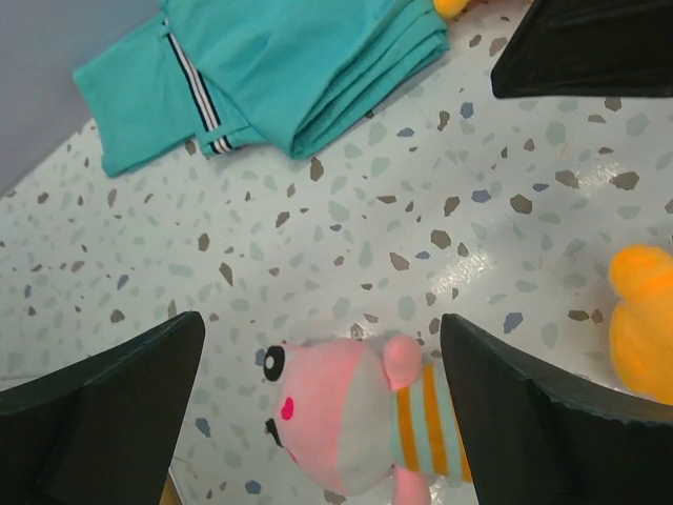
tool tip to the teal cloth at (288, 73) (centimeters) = 31.0
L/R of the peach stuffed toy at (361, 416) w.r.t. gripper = right
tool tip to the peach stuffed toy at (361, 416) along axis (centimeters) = 2.0
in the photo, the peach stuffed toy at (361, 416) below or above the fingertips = below
